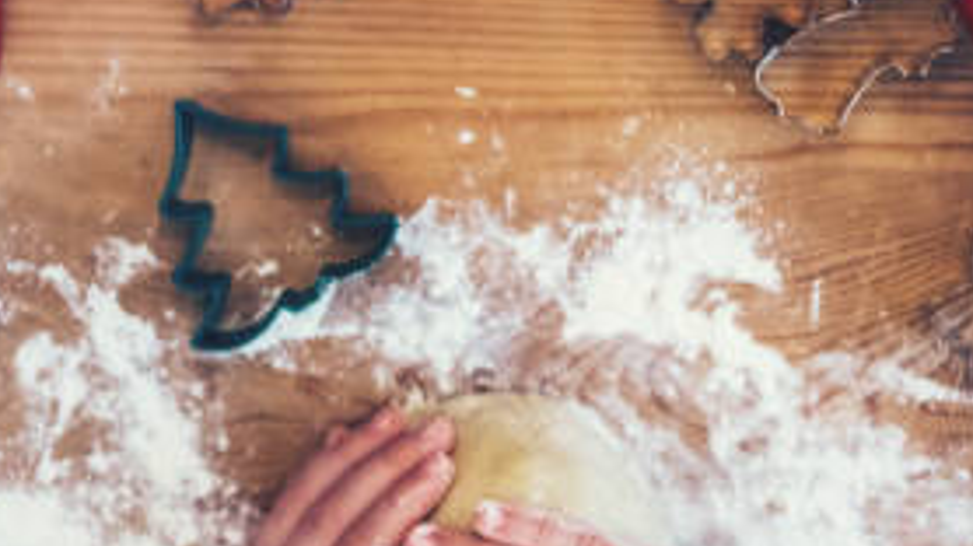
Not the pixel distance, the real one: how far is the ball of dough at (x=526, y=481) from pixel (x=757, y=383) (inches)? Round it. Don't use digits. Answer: three inches
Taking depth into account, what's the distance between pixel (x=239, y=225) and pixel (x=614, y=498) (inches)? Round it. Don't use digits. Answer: five inches
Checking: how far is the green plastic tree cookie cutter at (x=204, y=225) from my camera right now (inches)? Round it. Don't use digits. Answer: twenty-two inches
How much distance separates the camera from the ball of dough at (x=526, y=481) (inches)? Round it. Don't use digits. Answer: twenty-one inches
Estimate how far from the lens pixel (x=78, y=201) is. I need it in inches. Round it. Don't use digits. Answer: twenty-two inches
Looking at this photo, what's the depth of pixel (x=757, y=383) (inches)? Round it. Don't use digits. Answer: twenty-two inches
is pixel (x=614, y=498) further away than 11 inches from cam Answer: yes
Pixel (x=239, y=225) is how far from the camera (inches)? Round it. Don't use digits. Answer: twenty-two inches
